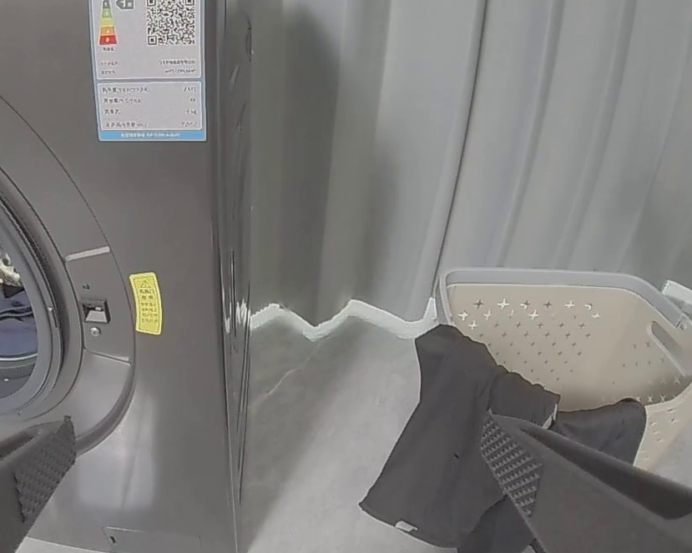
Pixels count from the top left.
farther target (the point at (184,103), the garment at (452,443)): The garment at (452,443)
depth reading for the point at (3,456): 71 millimetres
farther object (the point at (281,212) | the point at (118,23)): The point at (281,212)
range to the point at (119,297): 294 millimetres
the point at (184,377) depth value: 339 millimetres
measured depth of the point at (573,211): 1009 millimetres
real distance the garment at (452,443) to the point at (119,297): 373 millimetres
